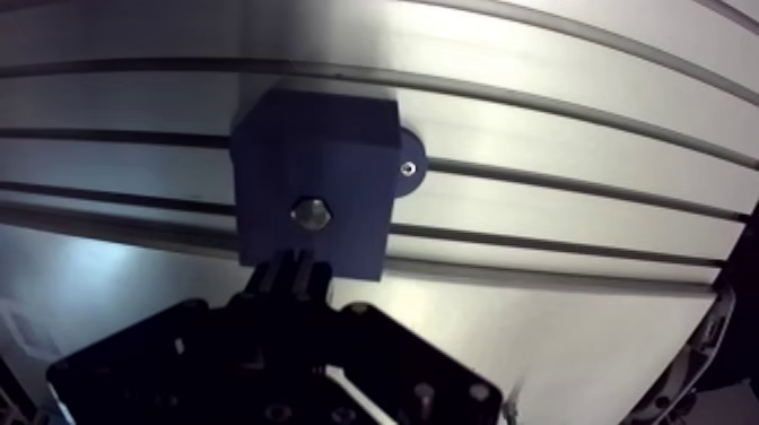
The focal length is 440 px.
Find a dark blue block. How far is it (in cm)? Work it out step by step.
Location: (314, 148)
Endpoints: (235, 175), (394, 191)
Span in the image = sqrt((394 - 235)**2 + (191 - 175)**2) = 160 px
Actual span ~ 7.2 cm
Depth = focal length * actual span / span in the image = 440 * 7.2 / 160 = 19.8 cm
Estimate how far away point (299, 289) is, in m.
0.14
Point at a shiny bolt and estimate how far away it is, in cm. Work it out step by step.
Location: (310, 214)
Endpoints: (299, 201), (324, 226)
Span in the image = sqrt((324 - 299)**2 + (226 - 201)**2) = 35 px
Actual span ~ 1.6 cm
Depth = focal length * actual span / span in the image = 440 * 1.6 / 35 = 20.1 cm
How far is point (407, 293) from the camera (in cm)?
30.5
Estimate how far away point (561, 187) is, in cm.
27.0
